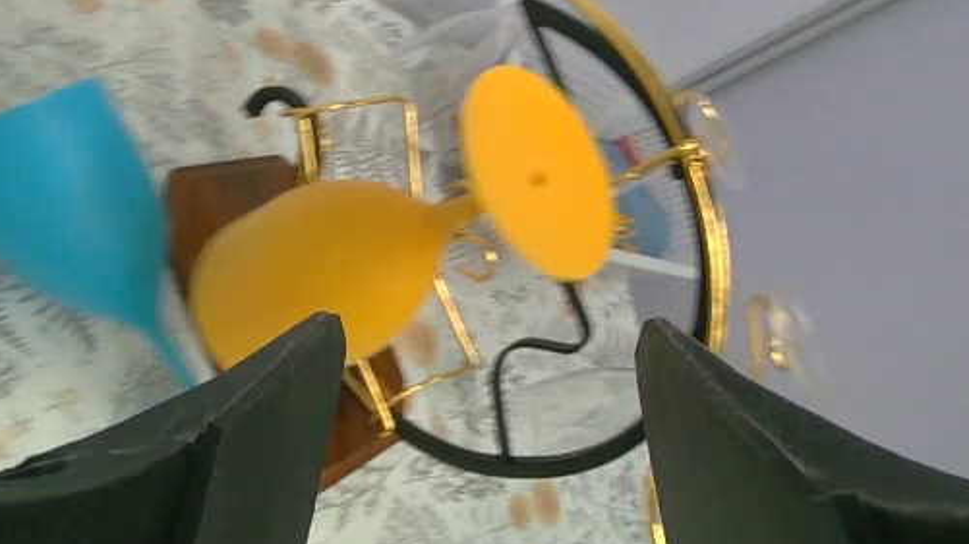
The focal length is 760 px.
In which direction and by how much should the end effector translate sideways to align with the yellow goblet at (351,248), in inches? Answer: left 2.2 inches
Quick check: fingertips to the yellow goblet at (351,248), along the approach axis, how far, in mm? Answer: 110 millimeters
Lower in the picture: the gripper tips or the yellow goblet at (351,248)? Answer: the gripper tips
